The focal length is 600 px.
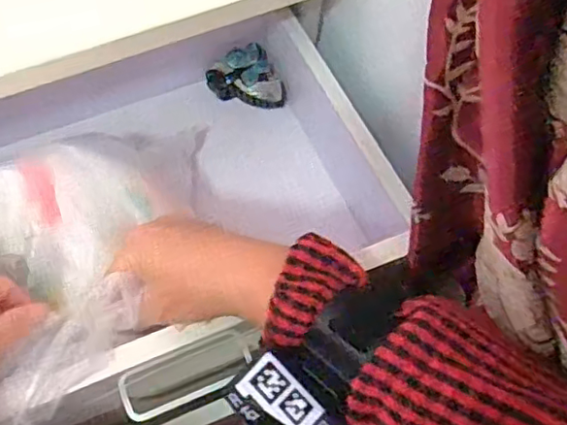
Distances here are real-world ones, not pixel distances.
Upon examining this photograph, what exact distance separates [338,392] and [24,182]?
0.254 metres

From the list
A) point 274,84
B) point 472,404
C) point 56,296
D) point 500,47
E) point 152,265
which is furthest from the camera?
point 274,84

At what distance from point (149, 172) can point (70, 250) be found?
89mm

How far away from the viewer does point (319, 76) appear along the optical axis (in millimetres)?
525

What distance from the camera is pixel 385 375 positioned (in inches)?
11.43

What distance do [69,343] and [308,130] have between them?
32.9 cm

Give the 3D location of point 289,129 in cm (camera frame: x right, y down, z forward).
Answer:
(0.5, -8.3, 59.8)

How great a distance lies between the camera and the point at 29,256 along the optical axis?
0.393m

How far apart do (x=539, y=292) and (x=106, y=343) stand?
0.238m

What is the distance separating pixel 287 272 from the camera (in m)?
0.315

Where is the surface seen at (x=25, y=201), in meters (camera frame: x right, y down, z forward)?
(-0.177, -0.007, 0.396)

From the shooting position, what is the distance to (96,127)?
0.611 metres

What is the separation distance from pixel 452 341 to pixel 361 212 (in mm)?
273

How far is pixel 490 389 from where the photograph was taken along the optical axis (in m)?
0.282

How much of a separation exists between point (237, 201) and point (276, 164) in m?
0.065

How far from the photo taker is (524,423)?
27.4cm

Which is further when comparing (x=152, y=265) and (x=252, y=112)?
(x=252, y=112)

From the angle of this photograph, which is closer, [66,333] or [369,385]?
[369,385]

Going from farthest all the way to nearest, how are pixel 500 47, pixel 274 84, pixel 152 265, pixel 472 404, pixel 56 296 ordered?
pixel 274 84
pixel 56 296
pixel 152 265
pixel 472 404
pixel 500 47

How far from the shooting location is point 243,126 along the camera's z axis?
1.962ft

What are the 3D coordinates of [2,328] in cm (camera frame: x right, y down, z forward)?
(-16.7, 6.9, 34.4)

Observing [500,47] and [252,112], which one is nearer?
[500,47]

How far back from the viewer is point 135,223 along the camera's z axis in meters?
0.411
